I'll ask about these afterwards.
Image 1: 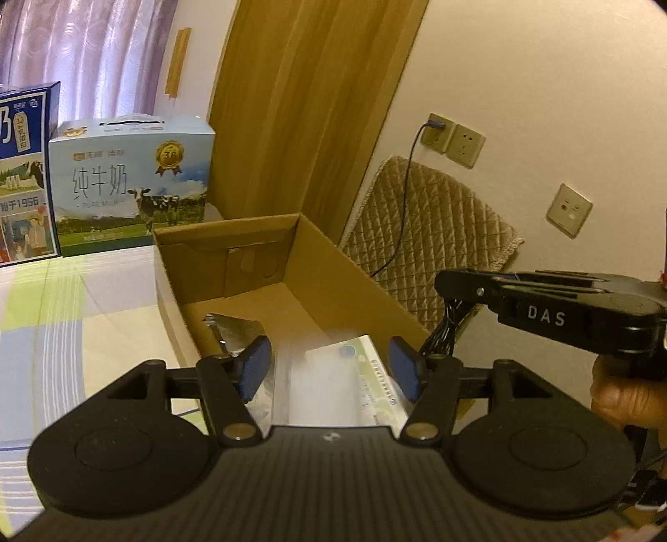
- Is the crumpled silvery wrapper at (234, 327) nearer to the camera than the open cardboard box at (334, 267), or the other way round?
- The crumpled silvery wrapper.
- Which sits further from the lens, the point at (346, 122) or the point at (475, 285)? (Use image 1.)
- The point at (346, 122).
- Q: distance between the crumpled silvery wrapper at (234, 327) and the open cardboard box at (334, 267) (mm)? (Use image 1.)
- 149 millimeters.
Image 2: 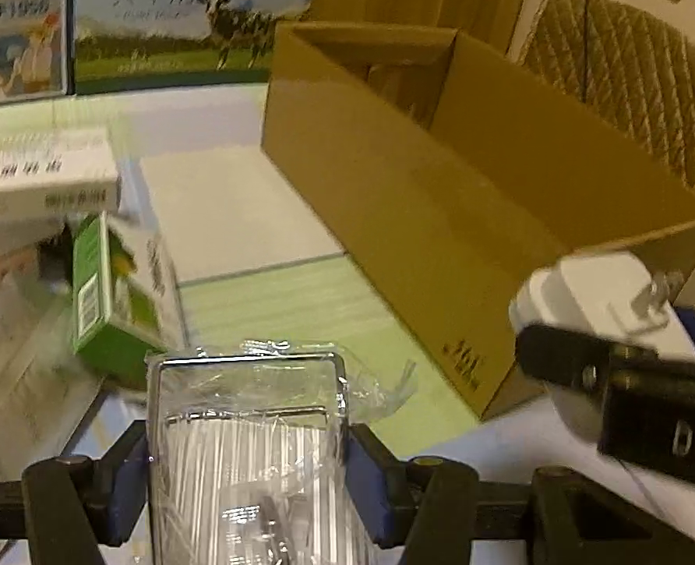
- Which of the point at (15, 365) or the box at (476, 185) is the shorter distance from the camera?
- The point at (15, 365).
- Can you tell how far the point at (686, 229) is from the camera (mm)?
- 334 millimeters.
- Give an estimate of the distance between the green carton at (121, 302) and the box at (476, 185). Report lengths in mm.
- 199 millimeters.
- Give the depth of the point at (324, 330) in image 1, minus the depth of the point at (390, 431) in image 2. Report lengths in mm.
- 117 millimeters.
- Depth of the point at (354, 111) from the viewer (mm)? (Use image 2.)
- 393 millimeters.
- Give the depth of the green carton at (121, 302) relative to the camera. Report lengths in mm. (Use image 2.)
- 284 millimeters.
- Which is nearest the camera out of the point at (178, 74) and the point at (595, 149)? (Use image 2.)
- The point at (595, 149).
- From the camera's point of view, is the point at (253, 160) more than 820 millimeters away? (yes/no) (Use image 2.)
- No.
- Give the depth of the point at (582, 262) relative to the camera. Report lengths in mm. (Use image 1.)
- 498 millimeters.
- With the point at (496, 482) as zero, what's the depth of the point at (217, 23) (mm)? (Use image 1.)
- 437 millimeters.
